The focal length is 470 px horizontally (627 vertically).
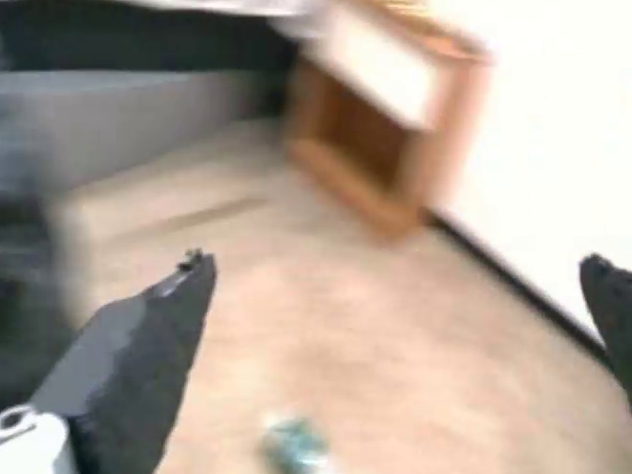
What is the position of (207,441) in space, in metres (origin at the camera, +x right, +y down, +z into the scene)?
(-0.162, 0.232, 0.706)

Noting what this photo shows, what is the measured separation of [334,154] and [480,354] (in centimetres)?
66.5

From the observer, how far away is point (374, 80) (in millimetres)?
1244

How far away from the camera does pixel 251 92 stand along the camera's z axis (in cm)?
152.3

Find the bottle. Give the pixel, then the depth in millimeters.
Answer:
(298, 447), 686 millimeters

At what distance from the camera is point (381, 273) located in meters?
1.220

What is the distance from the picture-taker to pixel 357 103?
5.290 feet

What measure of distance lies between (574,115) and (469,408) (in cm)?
73.3

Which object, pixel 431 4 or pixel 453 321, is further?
pixel 431 4

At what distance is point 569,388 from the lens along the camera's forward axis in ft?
3.754

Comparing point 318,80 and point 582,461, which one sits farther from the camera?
point 318,80

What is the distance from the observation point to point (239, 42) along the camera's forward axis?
1250 mm

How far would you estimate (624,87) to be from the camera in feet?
3.868

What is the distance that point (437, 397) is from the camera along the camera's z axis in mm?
946

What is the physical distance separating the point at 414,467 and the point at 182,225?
630mm

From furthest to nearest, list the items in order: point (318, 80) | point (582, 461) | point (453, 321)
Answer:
point (318, 80) > point (453, 321) > point (582, 461)

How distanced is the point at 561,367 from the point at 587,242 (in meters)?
0.287

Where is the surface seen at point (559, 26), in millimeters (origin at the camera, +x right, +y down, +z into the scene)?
(679, -440, 1255)
